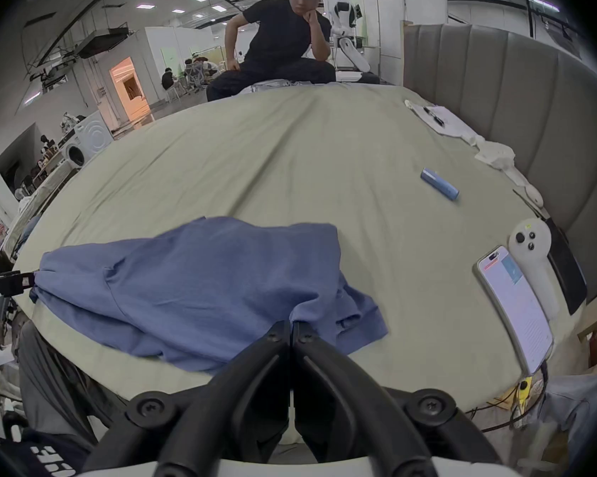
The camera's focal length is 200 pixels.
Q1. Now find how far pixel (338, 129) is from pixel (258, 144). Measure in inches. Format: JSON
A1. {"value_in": 6.7}

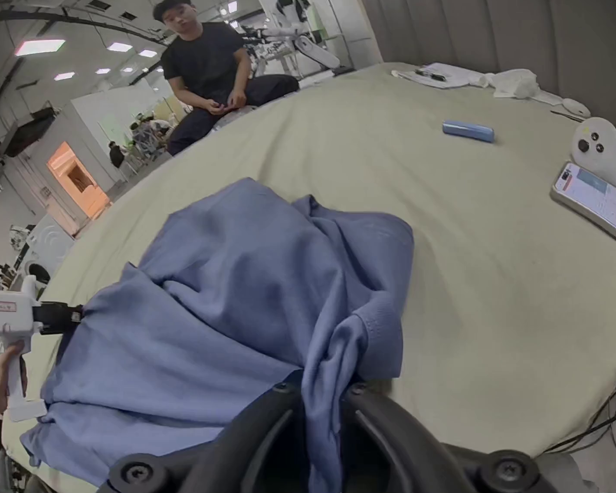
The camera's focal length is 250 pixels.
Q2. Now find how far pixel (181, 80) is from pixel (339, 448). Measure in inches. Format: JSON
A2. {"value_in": 66.5}

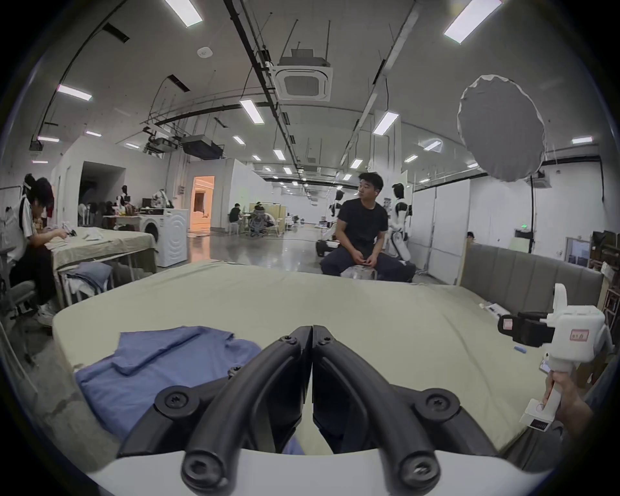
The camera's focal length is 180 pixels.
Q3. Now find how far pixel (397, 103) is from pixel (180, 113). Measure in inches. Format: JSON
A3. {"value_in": 261.5}

